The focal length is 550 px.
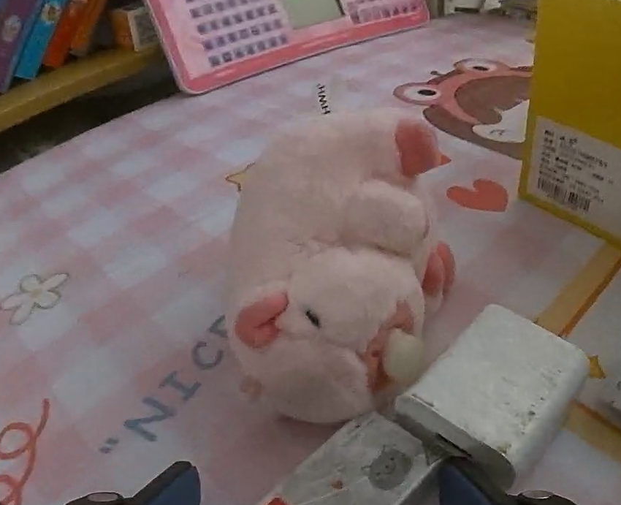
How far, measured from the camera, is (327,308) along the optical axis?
5.90 inches

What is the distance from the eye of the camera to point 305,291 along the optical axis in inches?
6.02

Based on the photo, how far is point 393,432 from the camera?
0.498 ft

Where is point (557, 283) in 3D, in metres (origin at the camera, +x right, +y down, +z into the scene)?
(0.107, 0.011, 0.221)

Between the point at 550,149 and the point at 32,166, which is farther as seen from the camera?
the point at 32,166

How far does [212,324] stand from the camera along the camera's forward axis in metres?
0.221

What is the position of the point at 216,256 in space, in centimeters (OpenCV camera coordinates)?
(-4.4, 0.1, 25.8)

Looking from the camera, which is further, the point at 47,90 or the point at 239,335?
the point at 47,90

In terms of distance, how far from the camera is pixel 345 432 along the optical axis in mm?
155

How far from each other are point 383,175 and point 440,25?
0.493 metres

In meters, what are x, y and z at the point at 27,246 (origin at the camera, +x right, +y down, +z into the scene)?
(-0.164, -0.008, 0.289)

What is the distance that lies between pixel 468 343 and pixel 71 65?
449mm

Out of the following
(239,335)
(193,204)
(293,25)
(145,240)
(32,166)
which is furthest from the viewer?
(293,25)

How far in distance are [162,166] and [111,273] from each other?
0.108 metres

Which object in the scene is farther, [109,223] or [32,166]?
[32,166]

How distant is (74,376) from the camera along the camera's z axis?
0.204 meters

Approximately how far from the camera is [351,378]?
0.490ft

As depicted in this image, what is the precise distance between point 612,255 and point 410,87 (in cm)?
23.5

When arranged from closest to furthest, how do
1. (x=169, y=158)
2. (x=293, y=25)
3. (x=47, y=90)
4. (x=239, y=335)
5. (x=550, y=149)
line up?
(x=239, y=335) < (x=550, y=149) < (x=169, y=158) < (x=47, y=90) < (x=293, y=25)

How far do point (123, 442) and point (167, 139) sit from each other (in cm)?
25.0

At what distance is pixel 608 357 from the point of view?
18.6cm

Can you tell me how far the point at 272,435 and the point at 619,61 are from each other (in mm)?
207

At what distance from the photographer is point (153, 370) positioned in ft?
0.665
